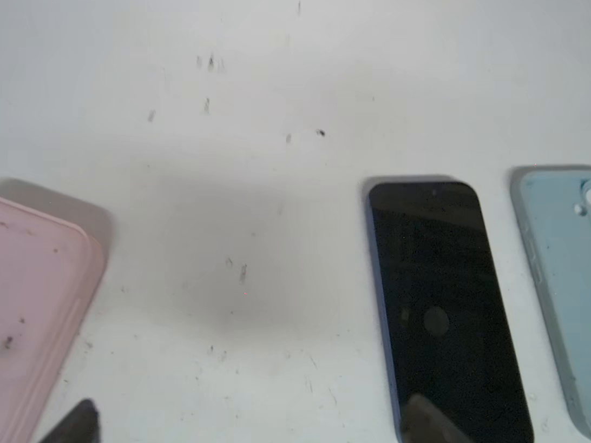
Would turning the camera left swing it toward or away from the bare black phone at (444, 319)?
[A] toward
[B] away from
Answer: [B] away from
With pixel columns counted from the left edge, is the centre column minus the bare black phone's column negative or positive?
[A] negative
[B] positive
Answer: [A] negative
